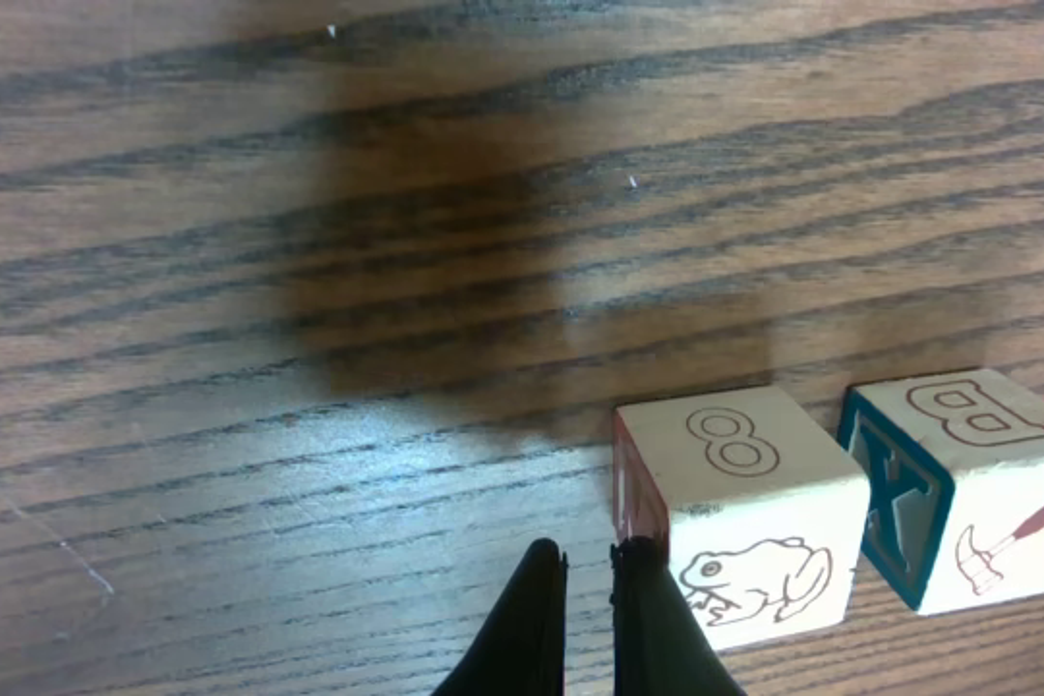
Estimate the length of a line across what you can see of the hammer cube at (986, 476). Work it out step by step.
Actual size ≈ 4.0 cm
Edge pixels: (967, 371), (1009, 599)
Size in pixels = √((1009 - 967)² + (599 - 371)²) = 232 px
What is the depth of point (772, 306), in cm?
10.7
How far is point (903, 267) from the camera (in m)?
0.109
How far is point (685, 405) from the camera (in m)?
0.109
